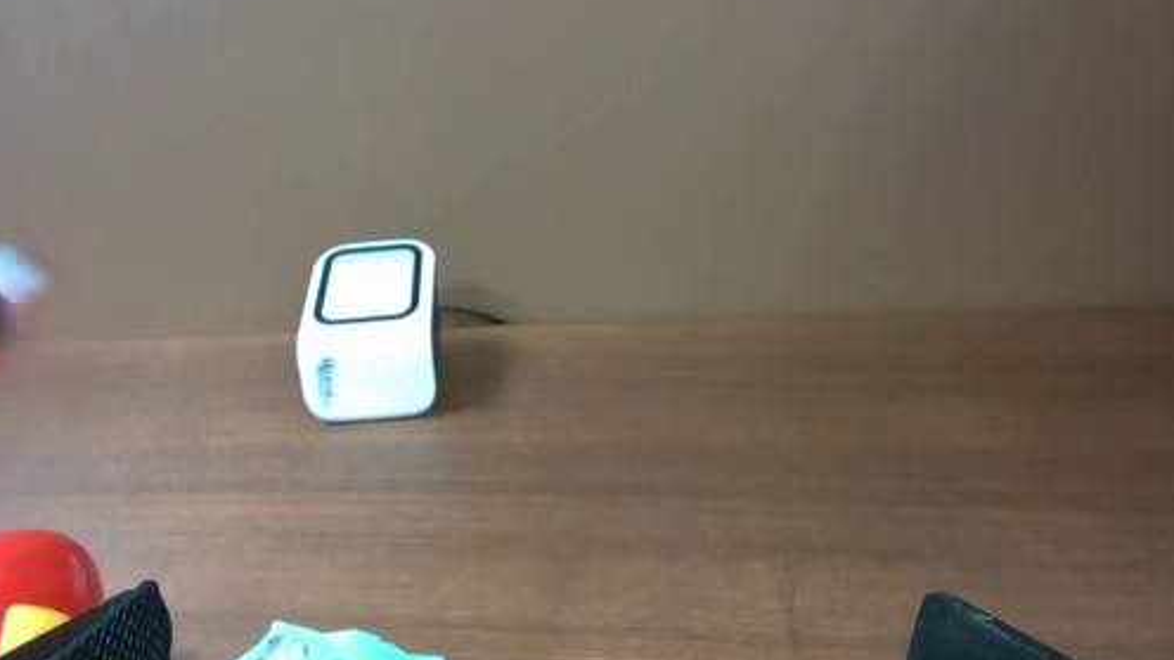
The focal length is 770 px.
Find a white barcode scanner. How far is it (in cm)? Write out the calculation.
Location: (365, 341)
Edges: (298, 333), (435, 328)
Apparent size = √((435 - 298)² + (333 - 328)²) = 137 px
Physical size ≈ 9.2 cm
Depth = focal length · physical size / apparent size = 770 · 9.2 / 137 = 51.7 cm
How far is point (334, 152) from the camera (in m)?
0.59
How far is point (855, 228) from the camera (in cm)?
58.2
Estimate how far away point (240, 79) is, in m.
0.58
